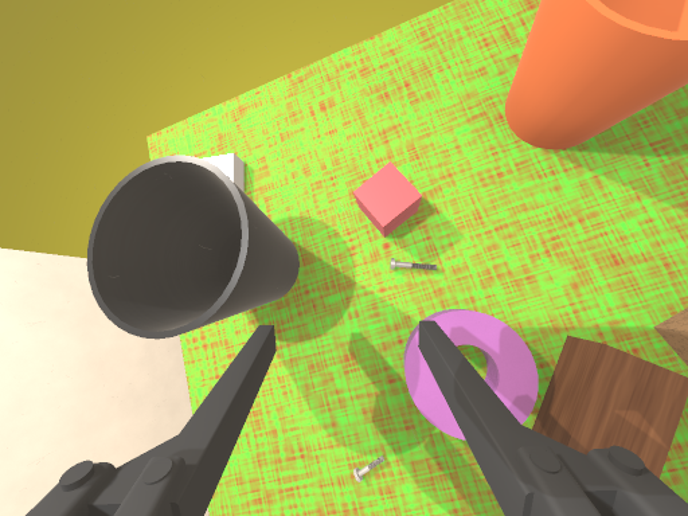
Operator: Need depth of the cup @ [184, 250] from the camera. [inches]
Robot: The cup @ [184, 250] sits about 6.4 in away.
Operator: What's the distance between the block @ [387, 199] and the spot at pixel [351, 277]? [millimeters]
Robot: It's about 61 mm.
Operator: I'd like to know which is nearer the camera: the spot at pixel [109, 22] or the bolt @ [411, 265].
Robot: The bolt @ [411, 265] is the nearer one.
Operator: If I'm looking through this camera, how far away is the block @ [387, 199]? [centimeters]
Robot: 16.0 cm from the camera.
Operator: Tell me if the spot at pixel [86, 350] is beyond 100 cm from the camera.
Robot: no
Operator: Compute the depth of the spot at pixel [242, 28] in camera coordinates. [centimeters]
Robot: Maybe 140.7 cm.
